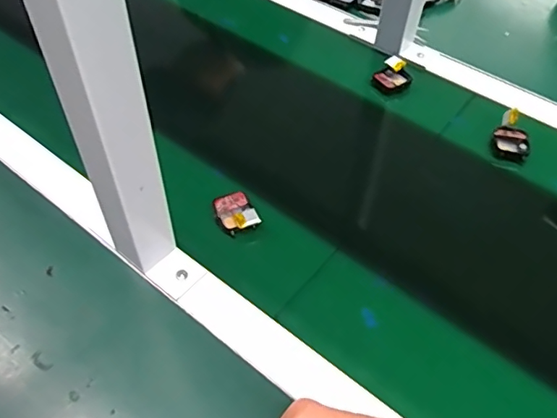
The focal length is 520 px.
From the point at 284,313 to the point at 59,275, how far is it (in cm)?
20.1

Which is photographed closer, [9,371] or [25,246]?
[9,371]

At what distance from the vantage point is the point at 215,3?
79.4 cm

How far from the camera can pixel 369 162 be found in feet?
2.749

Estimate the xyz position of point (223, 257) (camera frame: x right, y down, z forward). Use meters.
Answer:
(-0.051, 0.045, 0.476)

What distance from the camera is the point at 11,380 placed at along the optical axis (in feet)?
1.292

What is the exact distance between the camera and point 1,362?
15.81 inches

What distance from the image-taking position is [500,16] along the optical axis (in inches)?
31.10

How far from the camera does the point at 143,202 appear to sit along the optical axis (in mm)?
398

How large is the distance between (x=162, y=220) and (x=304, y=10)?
45.0 cm

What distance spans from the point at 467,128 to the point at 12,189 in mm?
495

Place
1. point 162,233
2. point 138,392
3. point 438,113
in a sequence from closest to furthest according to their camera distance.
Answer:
point 138,392
point 162,233
point 438,113

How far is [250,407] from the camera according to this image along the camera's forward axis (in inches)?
15.14

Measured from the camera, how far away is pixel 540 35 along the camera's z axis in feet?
2.607

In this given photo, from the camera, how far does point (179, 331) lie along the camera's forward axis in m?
0.422

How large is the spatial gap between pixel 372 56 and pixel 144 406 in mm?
522

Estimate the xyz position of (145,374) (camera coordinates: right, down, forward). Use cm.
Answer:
(-10.3, 12.9, 40.1)

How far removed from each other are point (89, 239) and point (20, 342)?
10.7 centimetres

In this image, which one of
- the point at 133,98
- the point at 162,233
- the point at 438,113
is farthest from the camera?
the point at 438,113

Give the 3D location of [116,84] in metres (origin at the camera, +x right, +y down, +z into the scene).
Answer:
(-0.099, -0.076, 0.317)

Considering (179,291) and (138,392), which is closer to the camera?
(138,392)

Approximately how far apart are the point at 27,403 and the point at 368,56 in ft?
1.846

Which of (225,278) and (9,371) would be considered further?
(225,278)
